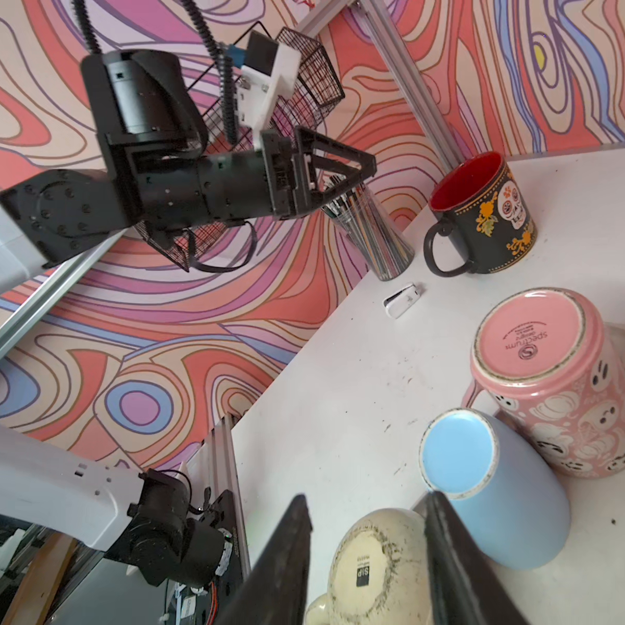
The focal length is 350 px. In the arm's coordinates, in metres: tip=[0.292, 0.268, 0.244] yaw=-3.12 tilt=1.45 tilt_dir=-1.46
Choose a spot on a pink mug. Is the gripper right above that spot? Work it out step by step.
Pink mug: pixel (546, 365)
Where the gripper would land: below the image
Gap right in the image ~ 0.062 m
Gap up in the image ~ 0.108 m
Image right, in the arm's axes = (cos(yaw), sin(yaw)) = (cos(-3.12), sin(-3.12)) = (-1.000, -0.022)
Image up, in the arm's axes = (-sin(yaw), cos(yaw)) = (0.022, -1.000)
Move = gap right * image right + gap up * image up = 0.062 * (-1.000, -0.022) + 0.108 * (0.022, -1.000) = (-0.060, -0.109) m
Goal = tip + move = (0.292, 0.268) + (-0.060, -0.109) = (0.232, 0.159) m
Length of the move = sqrt((-0.060)**2 + (-0.109)**2) = 0.124 m
Lined up (within 0.02 m)? 0.124 >= 0.02, so no
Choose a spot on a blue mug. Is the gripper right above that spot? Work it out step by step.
Blue mug: pixel (501, 487)
Where the gripper would land: below the image
Gap right in the image ~ 0.007 m
Gap up in the image ~ 0.066 m
Image right, in the arm's axes = (cos(yaw), sin(yaw)) = (cos(-3.12), sin(-3.12)) = (-1.000, -0.022)
Image up, in the arm's axes = (-sin(yaw), cos(yaw)) = (0.022, -1.000)
Move = gap right * image right + gap up * image up = 0.007 * (-1.000, -0.022) + 0.066 * (0.022, -1.000) = (-0.006, -0.066) m
Goal = tip + move = (0.292, 0.268) + (-0.006, -0.066) = (0.286, 0.202) m
Length of the move = sqrt((-0.006)**2 + (-0.066)**2) = 0.066 m
Lined up (within 0.02 m)? 0.066 >= 0.02, so no
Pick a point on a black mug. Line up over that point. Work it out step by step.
Black mug: pixel (477, 204)
Where the gripper would land: below the image
Gap right in the image ~ 0.088 m
Gap up in the image ~ 0.360 m
Image right, in the arm's axes = (cos(yaw), sin(yaw)) = (cos(-3.12), sin(-3.12)) = (-1.000, -0.022)
Image up, in the arm's axes = (-sin(yaw), cos(yaw)) = (0.022, -1.000)
Move = gap right * image right + gap up * image up = 0.088 * (-1.000, -0.022) + 0.360 * (0.022, -1.000) = (-0.080, -0.362) m
Goal = tip + move = (0.292, 0.268) + (-0.080, -0.362) = (0.212, -0.094) m
Length of the move = sqrt((-0.080)**2 + (-0.362)**2) = 0.371 m
Lined up before moving (within 0.02 m)? 0.371 >= 0.02, so no
